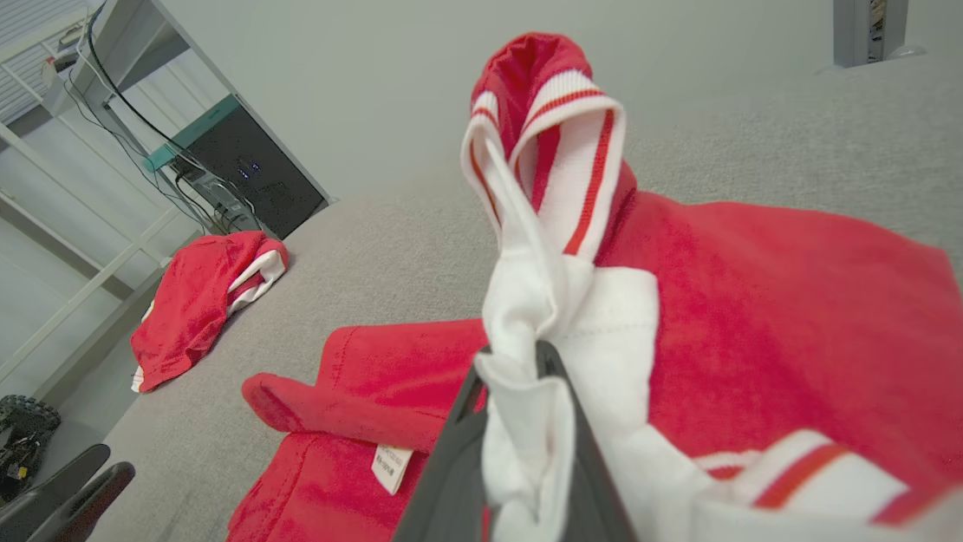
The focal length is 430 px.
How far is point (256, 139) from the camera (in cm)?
157.6
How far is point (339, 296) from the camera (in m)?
0.32
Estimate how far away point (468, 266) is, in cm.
25.5
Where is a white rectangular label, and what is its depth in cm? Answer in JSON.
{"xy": [391, 456], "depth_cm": 17.1}
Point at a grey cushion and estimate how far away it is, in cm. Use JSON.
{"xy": [911, 144], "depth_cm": 16.8}
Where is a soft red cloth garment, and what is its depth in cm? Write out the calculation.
Position in the image: (224, 270)
Opposite edges: (136, 359), (260, 231)
Size in pixels = √((260 - 136)² + (359 - 231)²) = 178 px
True size ≈ 17.5 cm
Depth = focal length · true size / size in pixels = 430 · 17.5 / 178 = 42.3 cm
